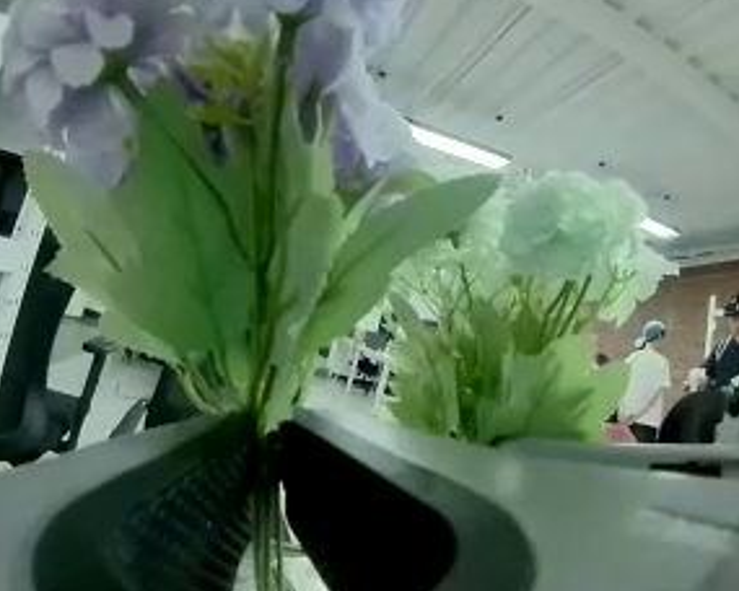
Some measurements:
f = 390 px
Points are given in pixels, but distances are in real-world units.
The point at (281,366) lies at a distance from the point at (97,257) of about 2.3 in.
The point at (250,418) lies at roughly 4.1 in from the camera.
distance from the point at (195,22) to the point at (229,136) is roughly 1.3 in
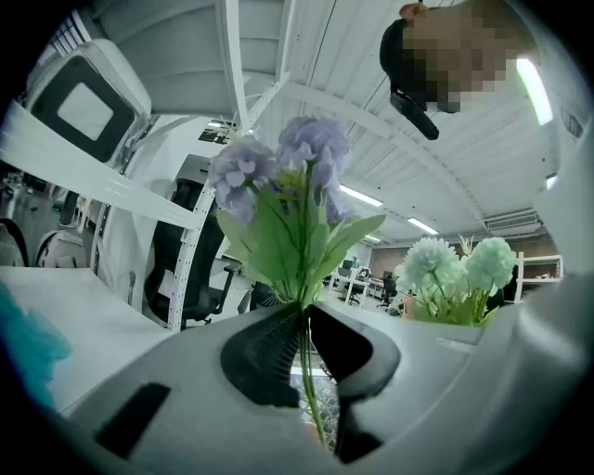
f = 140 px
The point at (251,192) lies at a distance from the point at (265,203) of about 0.5 in.
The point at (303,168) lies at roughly 3.7 in from the camera.
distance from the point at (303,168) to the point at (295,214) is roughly 1.3 in
